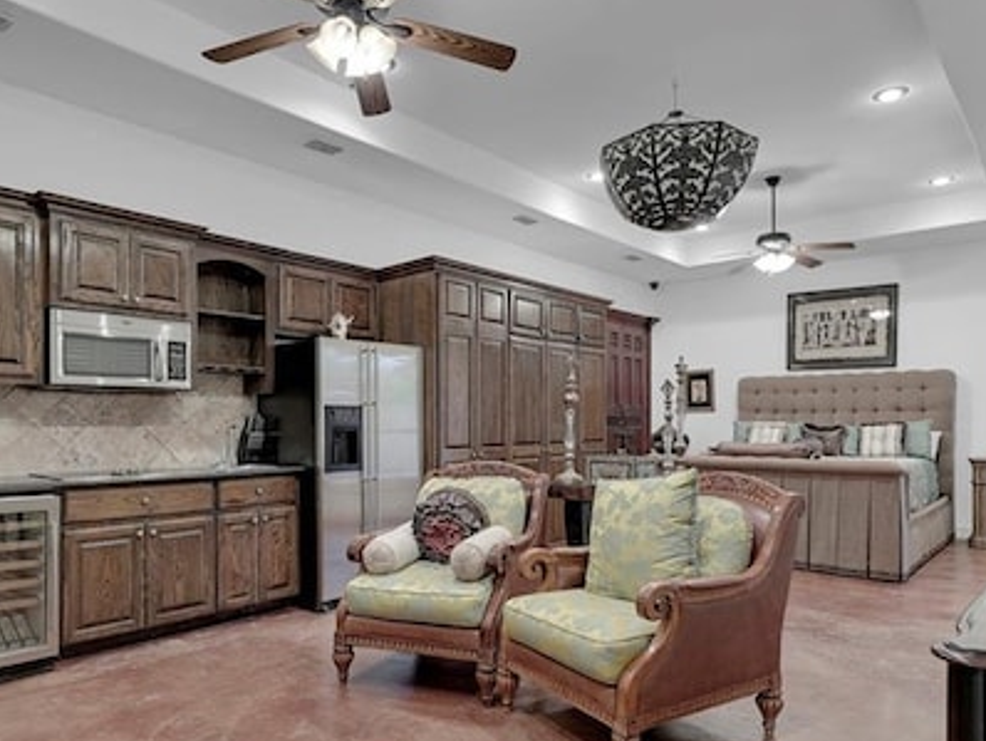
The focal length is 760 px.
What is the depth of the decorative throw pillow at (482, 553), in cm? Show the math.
Edge pixels: (452, 572), (513, 534)
Real size ~ 31.6 cm
Size in pixels = sqrt((513 - 452)**2 + (572 - 534)**2) = 72 px
Depth = focal length * real size / size in pixels = 760 * 31.6 / 72 = 333.6 cm
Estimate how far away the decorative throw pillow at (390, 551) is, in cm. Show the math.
Edge pixels: (361, 564), (417, 541)
Real size ~ 28.6 cm
Size in pixels = sqrt((417 - 361)**2 + (564 - 541)**2) = 61 px
Depth = focal length * real size / size in pixels = 760 * 28.6 / 61 = 356.3 cm
